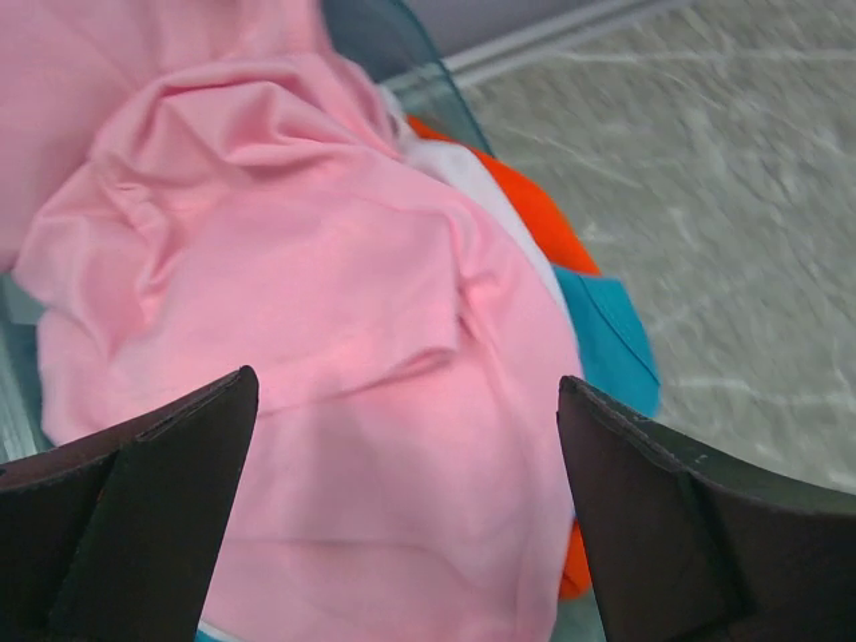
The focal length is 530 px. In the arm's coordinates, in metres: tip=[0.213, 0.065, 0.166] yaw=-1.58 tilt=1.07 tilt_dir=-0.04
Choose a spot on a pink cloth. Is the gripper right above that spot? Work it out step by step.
Pink cloth: at (238, 220)
Spot straight below the gripper: (403, 394)
Offset right in the image ≈ -0.073 m
Offset up in the image ≈ 0.076 m
Image right, in the arm's axes = (cos(yaw), sin(yaw)) = (cos(-1.58), sin(-1.58)) = (-0.009, -1.000)
Image up, in the arm's axes = (-sin(yaw), cos(yaw)) = (1.000, -0.009)
Move = offset right × image right + offset up × image up = -0.073 × (-0.009, -1.000) + 0.076 × (1.000, -0.009) = (0.077, 0.072) m
New position = tip + move = (0.213, 0.065) + (0.077, 0.072) = (0.290, 0.137) m
Length of the move = √(0.077² + 0.072²) = 0.105 m
Lined up (within 0.02 m)? 0.105 ≥ 0.02, so no
